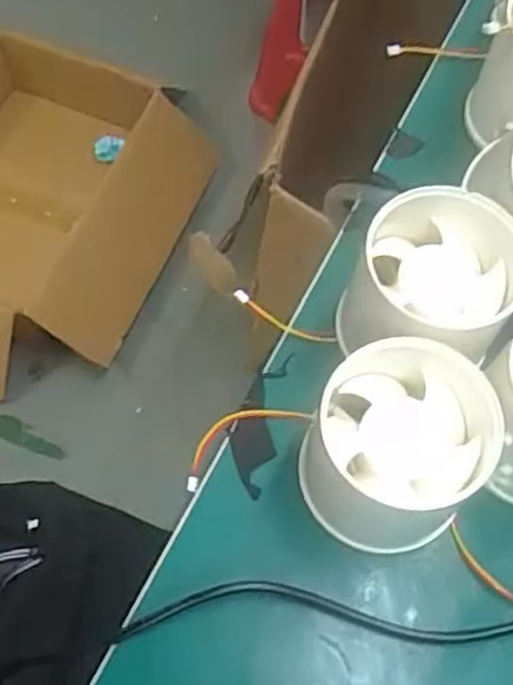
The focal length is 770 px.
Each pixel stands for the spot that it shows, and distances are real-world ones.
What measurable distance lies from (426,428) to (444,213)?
2.94 inches

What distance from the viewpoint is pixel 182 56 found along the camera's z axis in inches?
59.47

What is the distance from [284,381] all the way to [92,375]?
80.0cm

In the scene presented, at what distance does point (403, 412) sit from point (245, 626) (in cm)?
8.4

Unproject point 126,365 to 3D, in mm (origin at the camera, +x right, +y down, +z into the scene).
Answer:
(-178, 33, 1049)

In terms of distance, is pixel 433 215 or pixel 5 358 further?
pixel 5 358

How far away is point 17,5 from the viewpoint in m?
1.54

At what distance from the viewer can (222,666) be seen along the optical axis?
0.23 metres

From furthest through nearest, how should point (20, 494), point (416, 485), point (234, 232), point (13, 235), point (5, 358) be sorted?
point (13, 235) → point (5, 358) → point (234, 232) → point (20, 494) → point (416, 485)

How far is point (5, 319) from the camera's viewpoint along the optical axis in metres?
0.99

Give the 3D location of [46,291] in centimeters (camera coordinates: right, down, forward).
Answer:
(-28.3, -6.7, 104.0)

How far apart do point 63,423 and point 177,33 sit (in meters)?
0.81

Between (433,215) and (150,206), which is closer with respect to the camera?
(433,215)

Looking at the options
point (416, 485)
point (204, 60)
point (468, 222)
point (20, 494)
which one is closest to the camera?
point (416, 485)

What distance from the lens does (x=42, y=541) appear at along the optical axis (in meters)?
0.42

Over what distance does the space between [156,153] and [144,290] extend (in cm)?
21.5

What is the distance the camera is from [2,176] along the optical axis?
1166 mm

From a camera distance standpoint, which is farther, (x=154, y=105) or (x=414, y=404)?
(x=154, y=105)

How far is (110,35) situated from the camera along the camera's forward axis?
153.5 cm

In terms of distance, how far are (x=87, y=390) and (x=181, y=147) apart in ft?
1.18

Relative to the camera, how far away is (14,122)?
120.9 cm

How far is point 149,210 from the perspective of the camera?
3.443ft

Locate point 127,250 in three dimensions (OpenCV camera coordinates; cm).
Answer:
(-17.3, -12.2, 103.5)
